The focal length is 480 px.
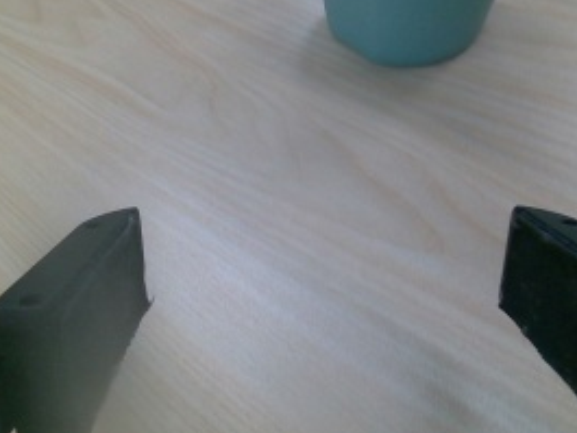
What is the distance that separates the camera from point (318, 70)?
210 mm

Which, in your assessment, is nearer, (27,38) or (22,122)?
(22,122)

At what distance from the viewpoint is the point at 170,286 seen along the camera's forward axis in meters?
0.16

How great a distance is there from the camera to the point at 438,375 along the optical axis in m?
0.14

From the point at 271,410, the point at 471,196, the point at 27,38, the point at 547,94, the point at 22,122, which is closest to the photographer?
the point at 271,410

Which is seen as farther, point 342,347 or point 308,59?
point 308,59

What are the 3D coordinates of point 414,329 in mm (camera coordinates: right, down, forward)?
(38, 34, 146)

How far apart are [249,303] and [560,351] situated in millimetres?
95

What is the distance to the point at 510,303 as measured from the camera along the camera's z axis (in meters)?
0.09

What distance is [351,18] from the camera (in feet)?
0.65

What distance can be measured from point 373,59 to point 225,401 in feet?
0.49

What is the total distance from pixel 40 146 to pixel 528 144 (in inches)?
7.82

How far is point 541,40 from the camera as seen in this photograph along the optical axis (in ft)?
0.68

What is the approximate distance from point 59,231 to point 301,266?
0.305ft

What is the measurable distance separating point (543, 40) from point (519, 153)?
6.7 cm

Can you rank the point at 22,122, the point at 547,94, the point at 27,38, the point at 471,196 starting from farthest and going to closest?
the point at 27,38, the point at 22,122, the point at 547,94, the point at 471,196

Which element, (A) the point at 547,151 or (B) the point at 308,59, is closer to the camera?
(A) the point at 547,151

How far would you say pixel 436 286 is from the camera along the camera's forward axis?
15.2cm

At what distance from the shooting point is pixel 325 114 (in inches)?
7.71

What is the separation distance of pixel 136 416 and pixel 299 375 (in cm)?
5.0

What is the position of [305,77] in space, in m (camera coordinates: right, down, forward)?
(0.008, -0.062, 0.208)

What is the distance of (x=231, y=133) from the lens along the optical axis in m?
0.20

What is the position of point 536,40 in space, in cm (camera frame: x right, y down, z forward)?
(10.9, -7.8, 20.7)
